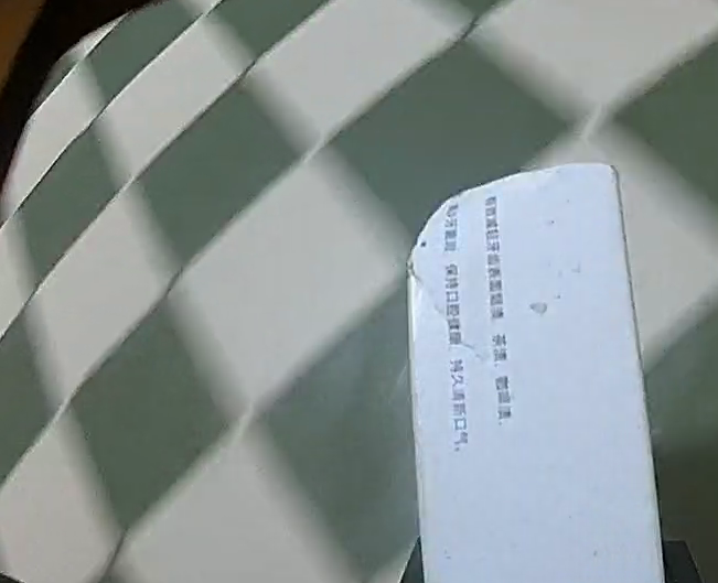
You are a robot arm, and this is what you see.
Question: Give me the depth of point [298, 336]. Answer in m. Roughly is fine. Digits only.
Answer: 0.24

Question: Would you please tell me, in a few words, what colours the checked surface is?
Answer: Grey-green and cream

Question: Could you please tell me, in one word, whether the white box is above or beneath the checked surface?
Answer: Above

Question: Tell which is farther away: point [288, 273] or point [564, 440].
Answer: point [288, 273]

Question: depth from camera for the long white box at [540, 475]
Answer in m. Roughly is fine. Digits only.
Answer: 0.09

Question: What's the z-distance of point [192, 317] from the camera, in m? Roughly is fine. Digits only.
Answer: 0.27

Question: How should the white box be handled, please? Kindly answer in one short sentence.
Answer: Hold it gently by its sides so that it doesn't get crushed.

